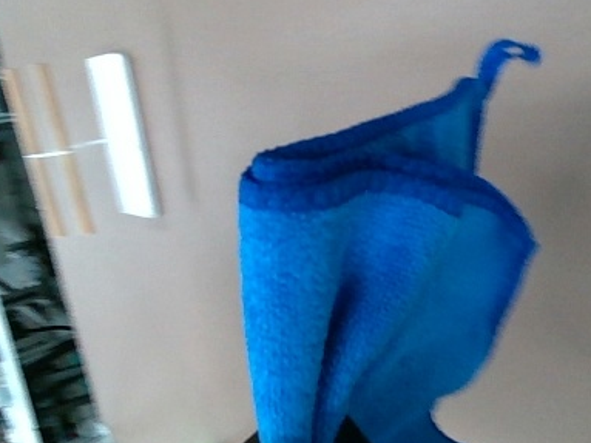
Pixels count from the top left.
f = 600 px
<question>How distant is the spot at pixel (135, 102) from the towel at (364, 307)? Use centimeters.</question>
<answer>roughly 81.0 cm</answer>
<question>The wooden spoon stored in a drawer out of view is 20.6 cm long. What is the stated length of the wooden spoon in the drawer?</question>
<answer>20.6 cm</answer>
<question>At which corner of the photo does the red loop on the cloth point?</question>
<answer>The loop is blue, not red.</answer>
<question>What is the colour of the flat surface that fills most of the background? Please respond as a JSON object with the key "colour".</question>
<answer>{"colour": "beige"}</answer>
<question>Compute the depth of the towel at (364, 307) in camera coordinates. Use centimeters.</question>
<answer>roughly 12.1 cm</answer>
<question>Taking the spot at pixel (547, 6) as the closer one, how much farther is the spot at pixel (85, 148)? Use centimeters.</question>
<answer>roughly 71.2 cm</answer>
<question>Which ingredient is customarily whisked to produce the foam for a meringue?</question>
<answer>Egg whites</answer>
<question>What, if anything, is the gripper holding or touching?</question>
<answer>The gripper appears to be holding a piece of fabric at the bottom edge of the photo.</answer>
